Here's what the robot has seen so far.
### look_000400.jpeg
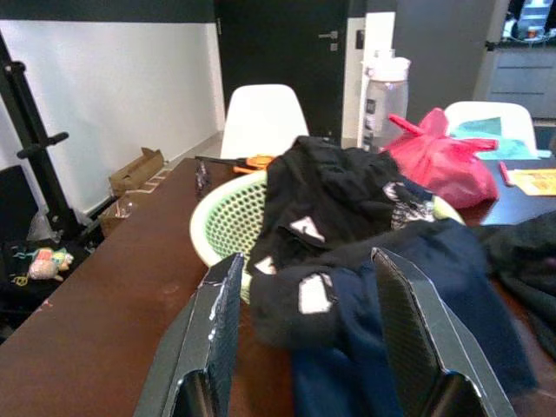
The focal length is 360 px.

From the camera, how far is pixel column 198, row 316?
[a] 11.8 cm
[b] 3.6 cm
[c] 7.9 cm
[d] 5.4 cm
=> [c]
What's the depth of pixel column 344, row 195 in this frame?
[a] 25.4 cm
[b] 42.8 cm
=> [b]
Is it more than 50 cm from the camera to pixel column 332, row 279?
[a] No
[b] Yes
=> [a]
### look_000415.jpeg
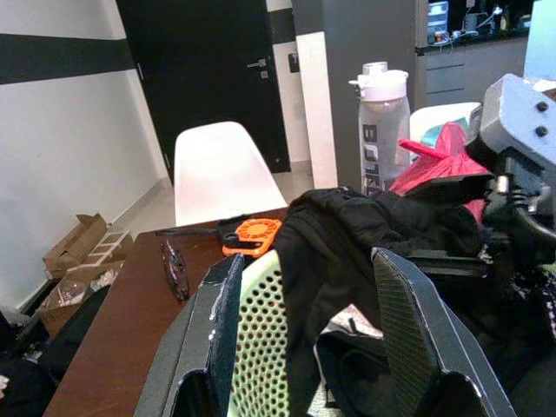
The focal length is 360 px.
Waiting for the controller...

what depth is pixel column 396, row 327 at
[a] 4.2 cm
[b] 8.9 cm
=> [b]
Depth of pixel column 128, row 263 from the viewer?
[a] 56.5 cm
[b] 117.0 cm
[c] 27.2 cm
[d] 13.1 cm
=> [a]
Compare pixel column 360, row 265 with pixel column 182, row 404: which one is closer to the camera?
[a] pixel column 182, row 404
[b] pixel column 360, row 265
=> [a]
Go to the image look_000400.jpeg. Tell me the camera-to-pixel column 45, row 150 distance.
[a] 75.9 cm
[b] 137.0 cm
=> [b]
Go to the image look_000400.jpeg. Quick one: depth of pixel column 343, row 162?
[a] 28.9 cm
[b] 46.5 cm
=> [b]
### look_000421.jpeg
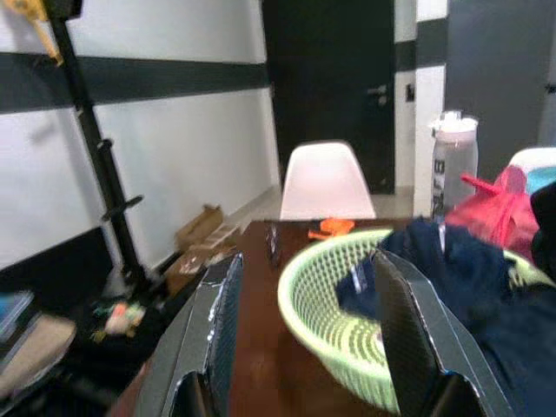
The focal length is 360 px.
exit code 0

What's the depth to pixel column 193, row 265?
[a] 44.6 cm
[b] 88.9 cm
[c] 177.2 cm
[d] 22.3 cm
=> [c]
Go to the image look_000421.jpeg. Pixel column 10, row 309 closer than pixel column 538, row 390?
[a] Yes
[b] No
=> [b]
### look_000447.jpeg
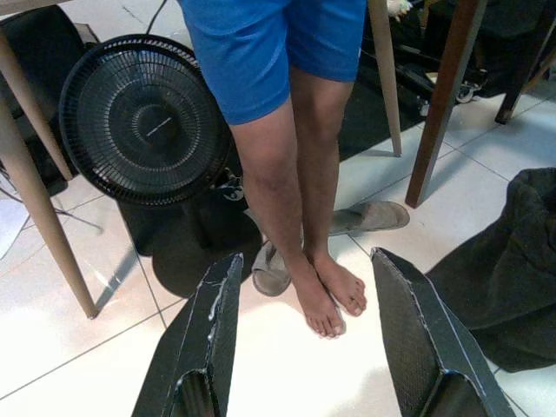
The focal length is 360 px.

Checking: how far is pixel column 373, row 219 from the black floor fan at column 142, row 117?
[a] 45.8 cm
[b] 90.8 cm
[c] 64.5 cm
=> [c]
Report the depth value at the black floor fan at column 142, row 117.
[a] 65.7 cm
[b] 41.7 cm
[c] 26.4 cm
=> [a]
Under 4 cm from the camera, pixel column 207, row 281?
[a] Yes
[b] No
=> [b]
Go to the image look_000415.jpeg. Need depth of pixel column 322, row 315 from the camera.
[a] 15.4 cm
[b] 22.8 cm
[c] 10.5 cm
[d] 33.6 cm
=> [d]
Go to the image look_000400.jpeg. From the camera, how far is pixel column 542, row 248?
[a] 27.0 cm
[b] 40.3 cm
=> [b]
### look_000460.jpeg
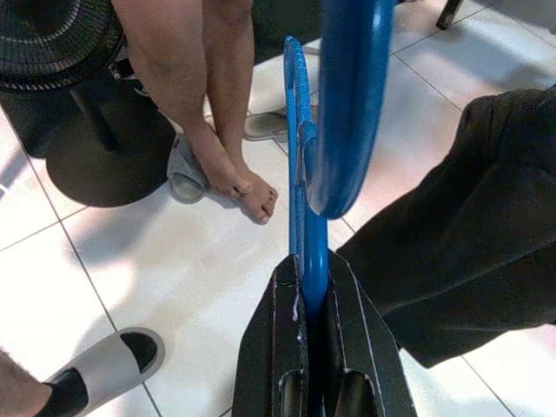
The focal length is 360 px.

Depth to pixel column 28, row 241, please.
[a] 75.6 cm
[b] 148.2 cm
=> [a]
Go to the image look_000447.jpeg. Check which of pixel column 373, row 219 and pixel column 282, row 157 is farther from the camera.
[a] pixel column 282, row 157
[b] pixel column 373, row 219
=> [b]
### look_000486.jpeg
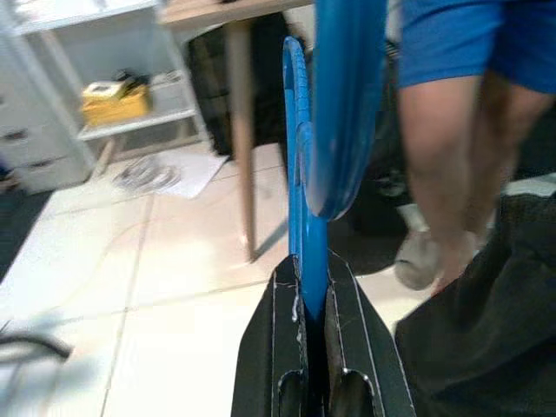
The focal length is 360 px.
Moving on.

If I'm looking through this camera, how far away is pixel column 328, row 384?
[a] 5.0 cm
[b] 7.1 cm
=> [b]
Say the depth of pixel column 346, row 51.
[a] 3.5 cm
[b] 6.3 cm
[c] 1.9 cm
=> [b]
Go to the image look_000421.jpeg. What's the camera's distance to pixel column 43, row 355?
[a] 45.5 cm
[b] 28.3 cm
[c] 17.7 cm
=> [a]
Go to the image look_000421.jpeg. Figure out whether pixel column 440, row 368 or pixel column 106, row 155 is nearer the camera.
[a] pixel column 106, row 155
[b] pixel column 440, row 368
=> [b]
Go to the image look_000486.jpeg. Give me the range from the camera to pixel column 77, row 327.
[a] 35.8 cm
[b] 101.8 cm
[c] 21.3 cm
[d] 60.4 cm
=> [b]
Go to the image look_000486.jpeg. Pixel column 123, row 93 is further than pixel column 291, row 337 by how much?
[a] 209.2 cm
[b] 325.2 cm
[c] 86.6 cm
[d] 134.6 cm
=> [d]
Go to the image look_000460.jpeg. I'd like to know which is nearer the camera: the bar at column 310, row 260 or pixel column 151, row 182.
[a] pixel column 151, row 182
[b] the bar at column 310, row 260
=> [b]
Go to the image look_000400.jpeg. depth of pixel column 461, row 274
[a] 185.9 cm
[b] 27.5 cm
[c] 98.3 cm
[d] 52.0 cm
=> [b]
